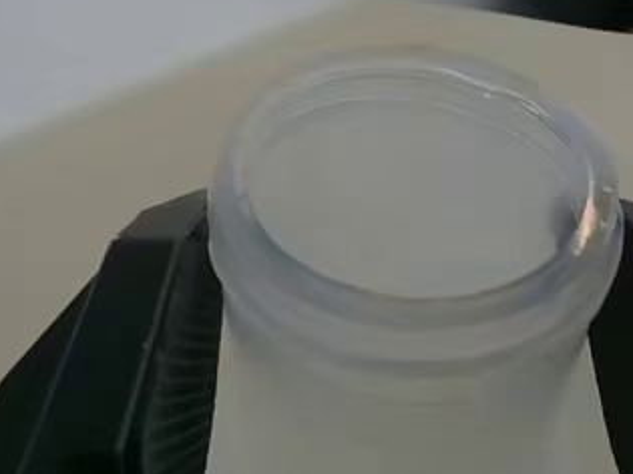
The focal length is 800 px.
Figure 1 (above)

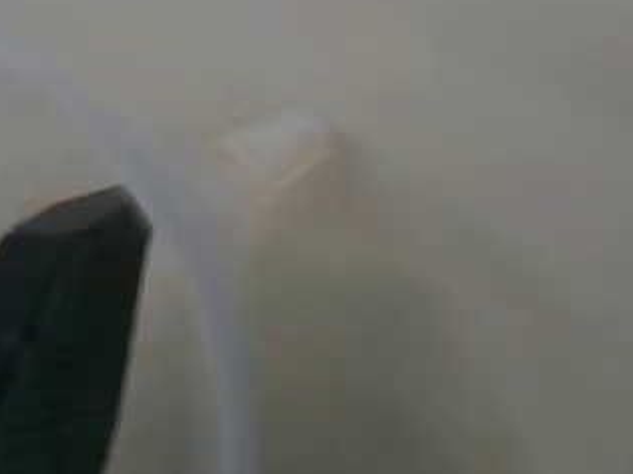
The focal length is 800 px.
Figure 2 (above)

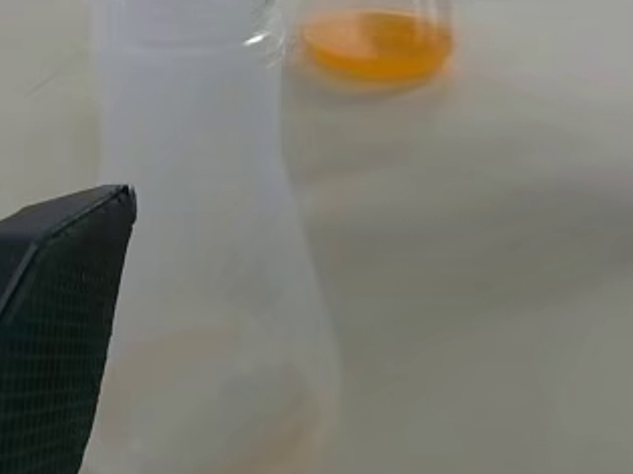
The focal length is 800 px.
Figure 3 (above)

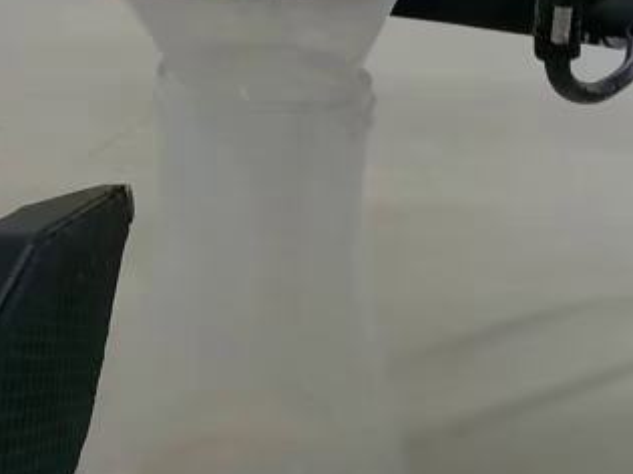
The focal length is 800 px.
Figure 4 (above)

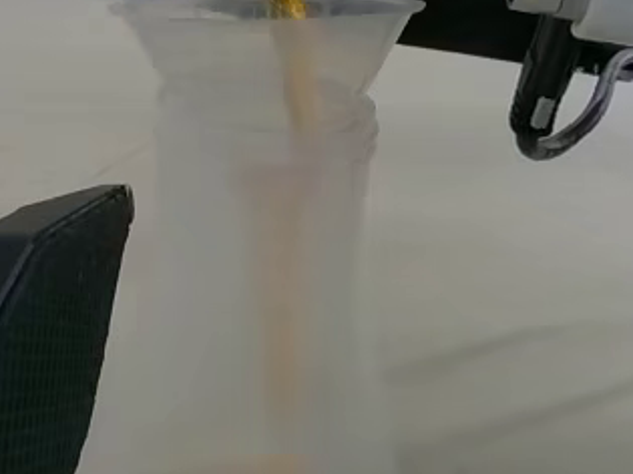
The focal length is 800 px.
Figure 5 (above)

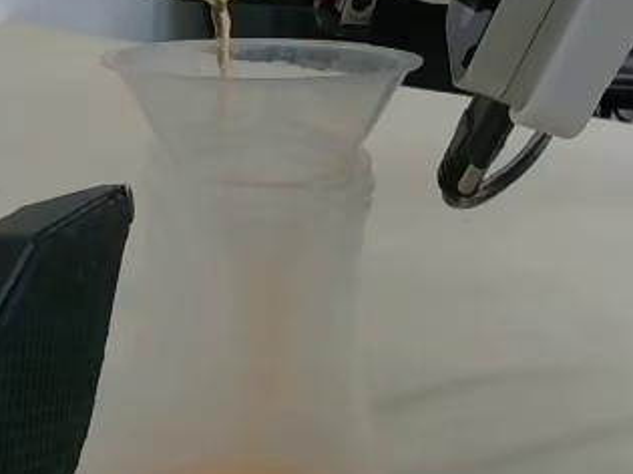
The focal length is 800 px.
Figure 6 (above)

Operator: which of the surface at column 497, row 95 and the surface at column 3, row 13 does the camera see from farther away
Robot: The surface at column 3, row 13.
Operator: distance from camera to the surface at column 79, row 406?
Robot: 3.3 inches.
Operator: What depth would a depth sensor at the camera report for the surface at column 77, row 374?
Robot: 3.3 inches.
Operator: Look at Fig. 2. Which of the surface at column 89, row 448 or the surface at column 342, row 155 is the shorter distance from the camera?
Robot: The surface at column 89, row 448.
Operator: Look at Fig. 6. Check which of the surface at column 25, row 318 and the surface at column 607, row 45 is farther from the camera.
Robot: The surface at column 607, row 45.
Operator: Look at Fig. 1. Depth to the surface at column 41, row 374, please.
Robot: 2.6 inches.
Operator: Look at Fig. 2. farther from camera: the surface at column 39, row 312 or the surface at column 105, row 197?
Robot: The surface at column 105, row 197.
